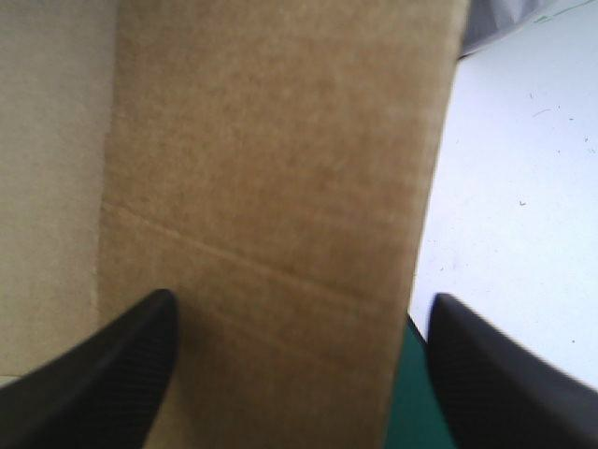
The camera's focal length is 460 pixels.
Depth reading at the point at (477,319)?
Approx. 0.104 metres
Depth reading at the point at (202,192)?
Approx. 0.126 metres
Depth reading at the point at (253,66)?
Approx. 0.112 metres
